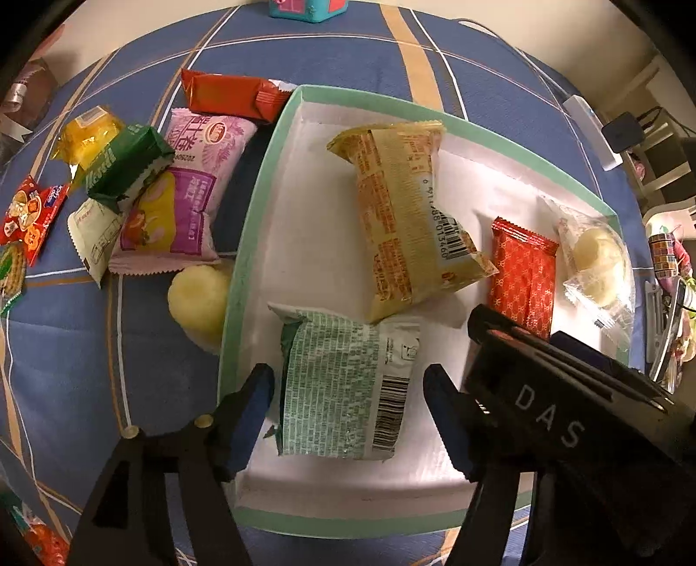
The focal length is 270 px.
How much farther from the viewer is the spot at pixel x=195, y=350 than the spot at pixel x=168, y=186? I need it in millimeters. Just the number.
26

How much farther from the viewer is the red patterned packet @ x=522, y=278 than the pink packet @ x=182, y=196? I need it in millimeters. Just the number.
36

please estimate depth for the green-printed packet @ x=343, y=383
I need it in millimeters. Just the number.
99

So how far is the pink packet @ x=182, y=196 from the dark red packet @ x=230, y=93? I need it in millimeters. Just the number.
69

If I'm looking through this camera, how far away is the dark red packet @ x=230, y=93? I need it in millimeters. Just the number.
105

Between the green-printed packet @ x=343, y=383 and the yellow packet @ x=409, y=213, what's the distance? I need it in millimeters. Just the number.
70

